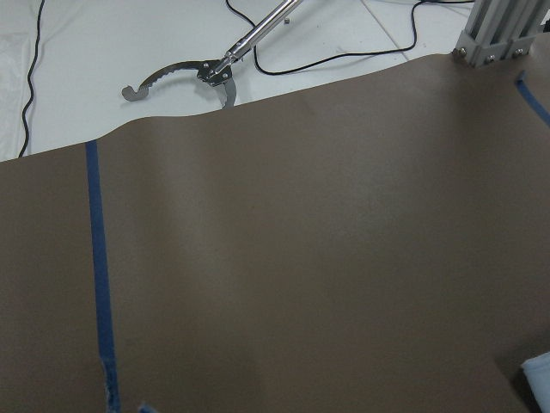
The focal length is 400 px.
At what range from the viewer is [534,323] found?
0.858ft

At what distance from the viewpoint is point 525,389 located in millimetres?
241

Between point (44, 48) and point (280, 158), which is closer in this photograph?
point (280, 158)

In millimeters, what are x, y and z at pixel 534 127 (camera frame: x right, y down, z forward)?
(229, -72, 353)

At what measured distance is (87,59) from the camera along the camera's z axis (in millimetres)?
595

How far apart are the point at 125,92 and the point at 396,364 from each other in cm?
46.6

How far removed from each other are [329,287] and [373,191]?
0.298 ft

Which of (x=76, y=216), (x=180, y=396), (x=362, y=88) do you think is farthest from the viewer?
(x=362, y=88)

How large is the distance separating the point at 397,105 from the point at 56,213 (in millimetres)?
311

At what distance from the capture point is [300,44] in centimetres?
60.2

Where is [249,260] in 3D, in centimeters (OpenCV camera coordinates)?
(-1.9, 3.8, 29.2)

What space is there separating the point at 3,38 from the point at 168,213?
21.39 inches

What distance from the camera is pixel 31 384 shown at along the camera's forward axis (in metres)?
0.25

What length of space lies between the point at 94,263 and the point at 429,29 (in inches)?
22.79

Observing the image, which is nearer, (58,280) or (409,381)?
(409,381)

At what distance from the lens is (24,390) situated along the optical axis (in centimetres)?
24.9

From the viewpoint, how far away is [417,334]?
260mm

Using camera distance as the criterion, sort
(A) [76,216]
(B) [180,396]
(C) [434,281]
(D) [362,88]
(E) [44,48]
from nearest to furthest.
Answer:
(B) [180,396] → (C) [434,281] → (A) [76,216] → (D) [362,88] → (E) [44,48]

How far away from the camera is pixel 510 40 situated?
378 mm

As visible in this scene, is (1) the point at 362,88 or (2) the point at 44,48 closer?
(1) the point at 362,88

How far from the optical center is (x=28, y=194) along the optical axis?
13.03 inches

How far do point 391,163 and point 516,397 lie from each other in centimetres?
18.6

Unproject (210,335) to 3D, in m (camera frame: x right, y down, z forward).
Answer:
(-0.043, 0.083, 0.264)
